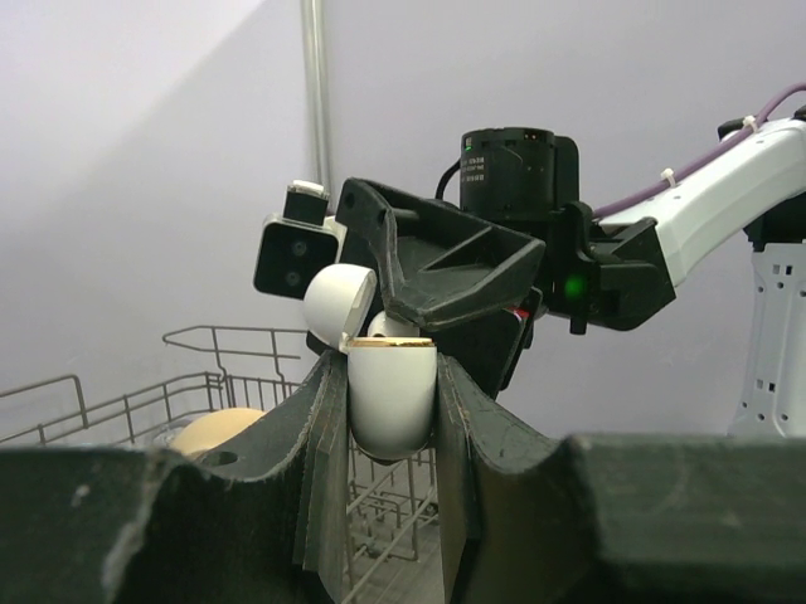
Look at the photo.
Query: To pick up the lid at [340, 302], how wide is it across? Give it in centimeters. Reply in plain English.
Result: The breadth of the lid at [340, 302] is about 1.7 cm.
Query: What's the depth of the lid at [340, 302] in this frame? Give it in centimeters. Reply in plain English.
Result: The lid at [340, 302] sits 12.5 cm from the camera.
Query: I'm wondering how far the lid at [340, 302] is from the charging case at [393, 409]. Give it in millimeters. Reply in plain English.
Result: distance from the charging case at [393, 409] to the lid at [340, 302] is roughly 30 mm
